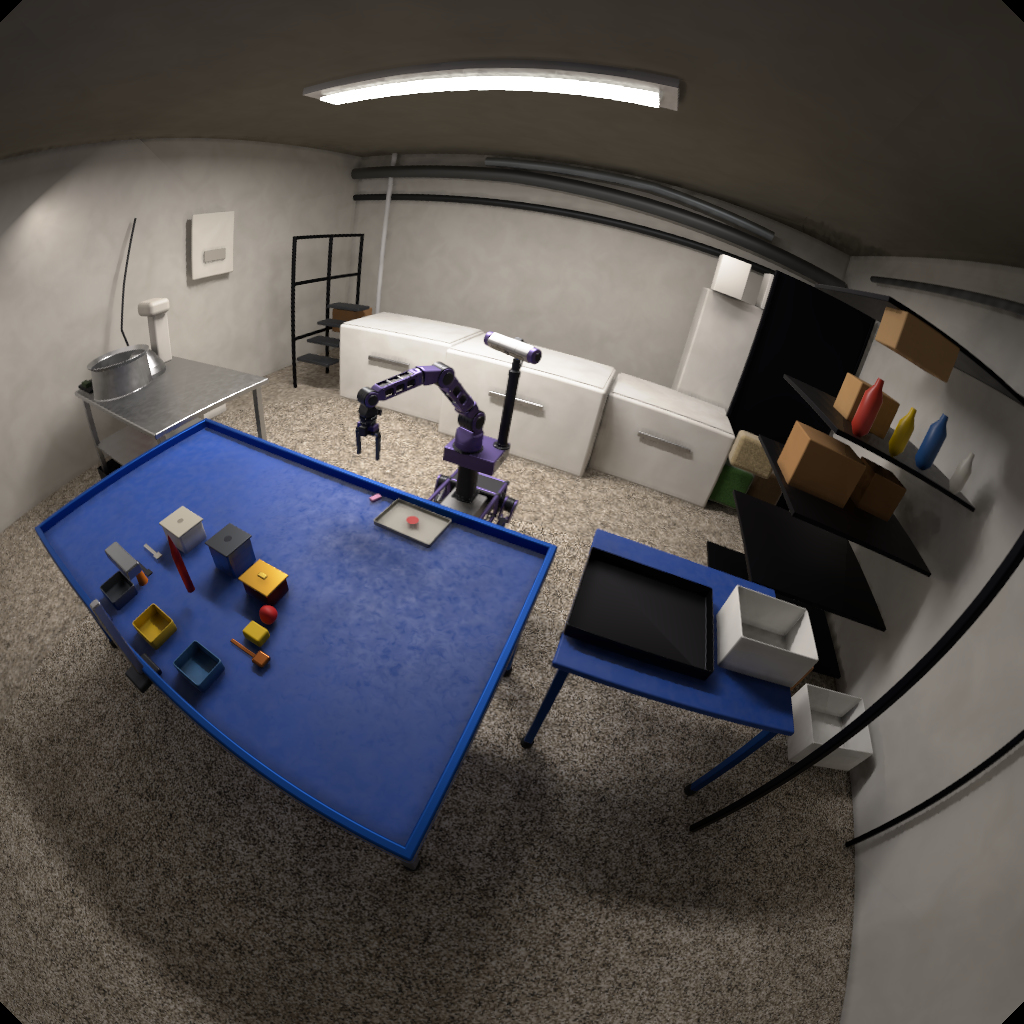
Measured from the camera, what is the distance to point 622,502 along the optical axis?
11.810ft

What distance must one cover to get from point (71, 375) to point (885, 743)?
653.0 cm

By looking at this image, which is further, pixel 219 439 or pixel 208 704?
pixel 219 439

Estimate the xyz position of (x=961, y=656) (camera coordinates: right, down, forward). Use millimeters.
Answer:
(2254, 725, 1188)

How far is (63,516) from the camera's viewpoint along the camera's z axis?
1199 mm

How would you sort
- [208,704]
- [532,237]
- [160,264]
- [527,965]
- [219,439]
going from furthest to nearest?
[532,237], [160,264], [219,439], [527,965], [208,704]

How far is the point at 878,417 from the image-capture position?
62.31 inches

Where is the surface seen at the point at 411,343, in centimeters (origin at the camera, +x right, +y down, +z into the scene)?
(-96.2, -161.3, 379.7)

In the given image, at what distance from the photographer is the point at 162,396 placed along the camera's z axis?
83.27 inches

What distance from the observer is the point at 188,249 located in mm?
2839

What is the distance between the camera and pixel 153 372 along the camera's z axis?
2.318m

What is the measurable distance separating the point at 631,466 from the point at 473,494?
2012mm

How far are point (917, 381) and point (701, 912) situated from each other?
358.2cm

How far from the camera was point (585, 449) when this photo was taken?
142.79 inches

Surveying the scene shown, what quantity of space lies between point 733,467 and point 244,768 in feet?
13.581

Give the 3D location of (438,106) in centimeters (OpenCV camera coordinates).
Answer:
(-57.5, -317.0, 223.1)

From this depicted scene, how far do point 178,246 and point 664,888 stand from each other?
5961 mm

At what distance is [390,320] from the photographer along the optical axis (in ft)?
13.707

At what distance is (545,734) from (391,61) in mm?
3741

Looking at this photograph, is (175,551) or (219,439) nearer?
(175,551)

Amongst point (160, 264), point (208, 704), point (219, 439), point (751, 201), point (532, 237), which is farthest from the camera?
point (532, 237)

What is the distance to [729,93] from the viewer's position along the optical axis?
115.3cm

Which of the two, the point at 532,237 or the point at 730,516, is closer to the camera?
the point at 730,516
